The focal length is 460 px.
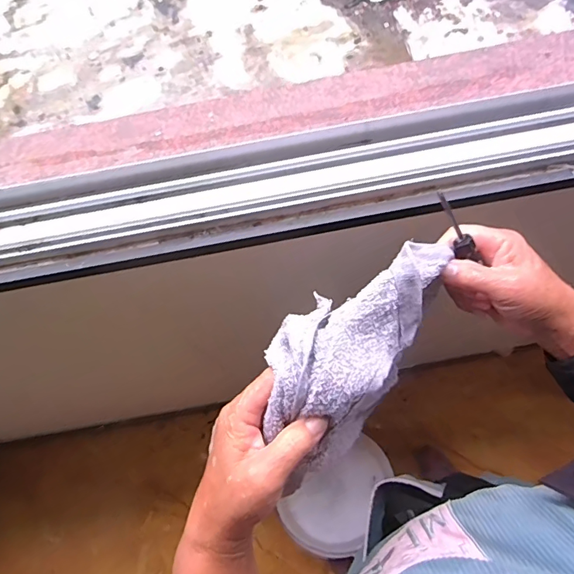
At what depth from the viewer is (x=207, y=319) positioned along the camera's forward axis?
158.7cm

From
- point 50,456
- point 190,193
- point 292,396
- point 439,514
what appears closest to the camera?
point 292,396

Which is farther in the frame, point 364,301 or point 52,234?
point 52,234

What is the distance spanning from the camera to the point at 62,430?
144.6cm

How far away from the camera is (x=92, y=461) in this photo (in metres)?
1.441

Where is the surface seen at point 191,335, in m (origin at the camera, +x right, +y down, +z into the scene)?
(-0.321, 0.167, 1.574)

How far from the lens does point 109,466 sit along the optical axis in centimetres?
144.3

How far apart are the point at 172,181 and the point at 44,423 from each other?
1249 mm

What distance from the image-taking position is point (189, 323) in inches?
62.14

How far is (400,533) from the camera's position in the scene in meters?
0.357

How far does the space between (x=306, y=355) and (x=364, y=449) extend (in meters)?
0.899

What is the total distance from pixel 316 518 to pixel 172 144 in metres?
0.969

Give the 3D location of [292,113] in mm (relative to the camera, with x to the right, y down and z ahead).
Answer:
(7, -183, 497)

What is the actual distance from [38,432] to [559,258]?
7.591ft

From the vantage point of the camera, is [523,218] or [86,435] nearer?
[86,435]

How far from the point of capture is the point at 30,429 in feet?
4.610

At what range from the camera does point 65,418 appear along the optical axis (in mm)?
1454

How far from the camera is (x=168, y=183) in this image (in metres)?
0.473

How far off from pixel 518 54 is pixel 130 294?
1.325 meters

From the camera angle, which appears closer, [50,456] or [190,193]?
[190,193]

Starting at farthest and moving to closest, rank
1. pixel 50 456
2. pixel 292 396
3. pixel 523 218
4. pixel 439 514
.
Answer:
pixel 523 218 → pixel 50 456 → pixel 439 514 → pixel 292 396

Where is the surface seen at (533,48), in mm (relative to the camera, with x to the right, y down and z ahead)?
(264, -255, 486)

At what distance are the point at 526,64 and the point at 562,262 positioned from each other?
2064 millimetres
